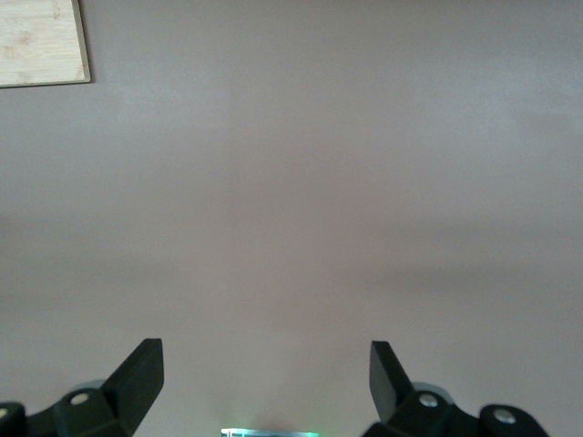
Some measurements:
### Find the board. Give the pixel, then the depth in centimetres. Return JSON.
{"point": [42, 42], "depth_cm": 53.6}

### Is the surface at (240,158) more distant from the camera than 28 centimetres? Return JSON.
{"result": true}

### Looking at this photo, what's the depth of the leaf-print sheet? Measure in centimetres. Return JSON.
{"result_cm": null}

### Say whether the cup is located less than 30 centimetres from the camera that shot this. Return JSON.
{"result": null}

